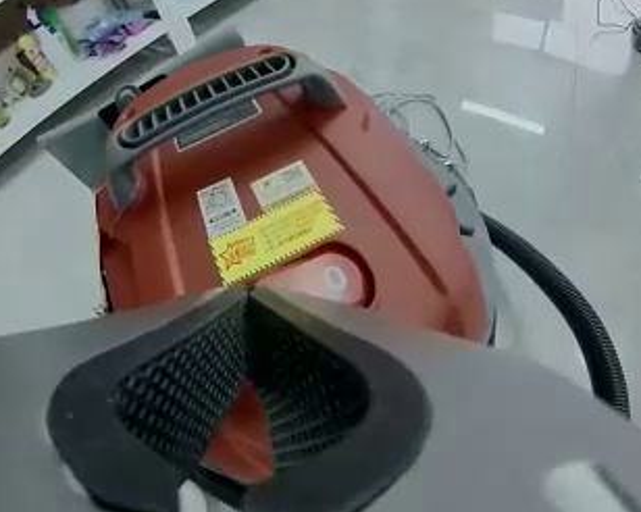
**Please report the distance between the lens and point (444, 19). Measure in centimeters.**
80.9 centimetres

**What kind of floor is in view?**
A shiny, pale, smooth floor

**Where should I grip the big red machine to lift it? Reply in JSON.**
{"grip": "the slotted grey handle on top", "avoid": "pulling on the hose"}

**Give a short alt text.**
Gripper above a red machine with a black hose

